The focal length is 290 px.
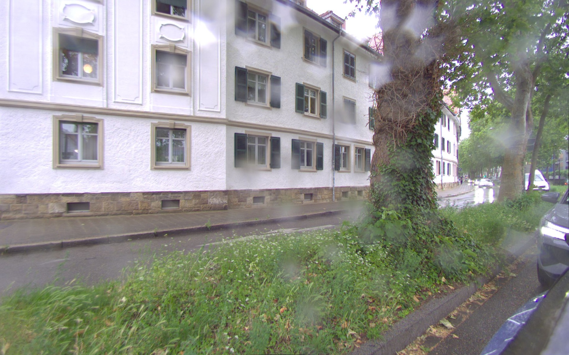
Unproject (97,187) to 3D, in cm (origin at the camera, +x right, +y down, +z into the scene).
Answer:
(-678, 46, 1087)

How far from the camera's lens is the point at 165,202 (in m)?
11.9

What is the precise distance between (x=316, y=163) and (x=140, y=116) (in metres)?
9.24

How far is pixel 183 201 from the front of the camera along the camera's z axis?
12.0 meters

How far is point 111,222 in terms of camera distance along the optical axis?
9388 millimetres

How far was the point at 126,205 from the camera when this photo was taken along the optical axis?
36.6ft

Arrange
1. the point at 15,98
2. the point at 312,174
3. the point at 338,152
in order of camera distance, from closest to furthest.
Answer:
the point at 15,98, the point at 312,174, the point at 338,152

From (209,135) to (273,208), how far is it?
13.8ft

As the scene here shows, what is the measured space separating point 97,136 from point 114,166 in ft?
4.05

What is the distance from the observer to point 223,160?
504 inches

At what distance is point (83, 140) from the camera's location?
11.2 meters

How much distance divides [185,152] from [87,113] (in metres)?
3.68

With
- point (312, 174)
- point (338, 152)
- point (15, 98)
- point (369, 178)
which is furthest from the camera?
point (338, 152)

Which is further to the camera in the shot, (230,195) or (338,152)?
(338,152)

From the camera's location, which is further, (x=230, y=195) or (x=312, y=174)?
(x=312, y=174)

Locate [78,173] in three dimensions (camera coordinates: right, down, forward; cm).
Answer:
(-729, -2, 1063)

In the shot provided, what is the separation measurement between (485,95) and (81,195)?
69.4ft

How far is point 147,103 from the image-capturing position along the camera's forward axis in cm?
1154

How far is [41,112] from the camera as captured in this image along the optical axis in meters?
10.2

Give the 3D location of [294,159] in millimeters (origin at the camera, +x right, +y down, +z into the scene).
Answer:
(696, -729, 15402)

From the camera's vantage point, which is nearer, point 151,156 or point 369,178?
point 369,178

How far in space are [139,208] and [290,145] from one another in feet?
25.1

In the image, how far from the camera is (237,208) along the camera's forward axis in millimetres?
13009
